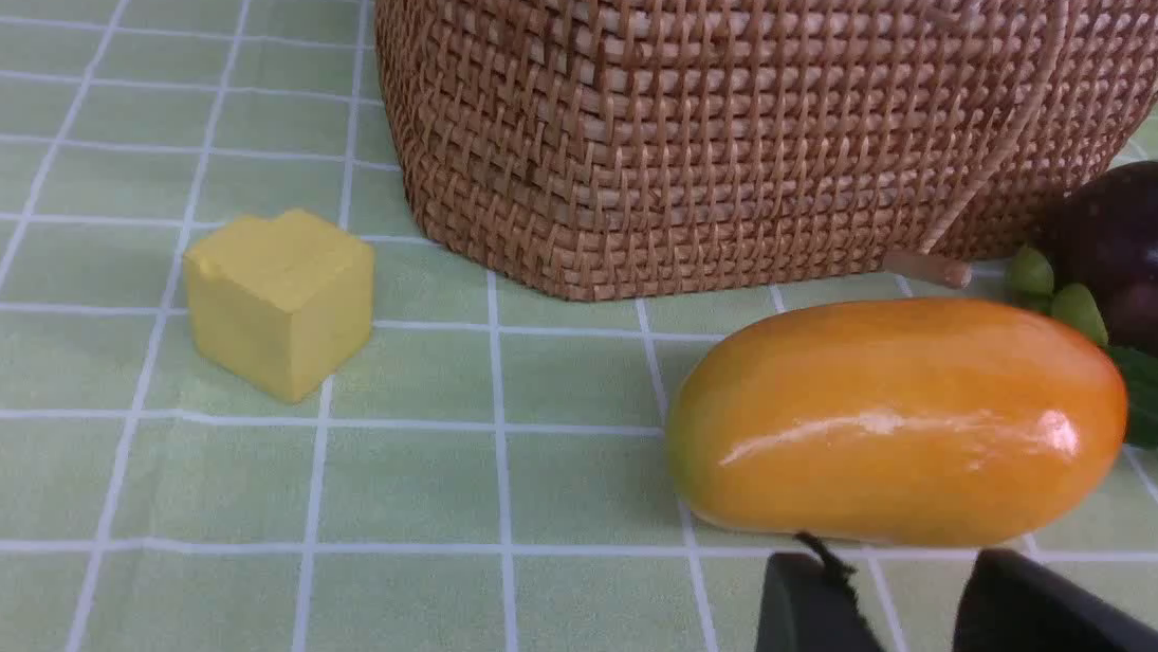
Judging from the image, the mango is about 106 millimeters long.
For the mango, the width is 61 millimeters.
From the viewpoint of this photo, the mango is 211 millimeters away.
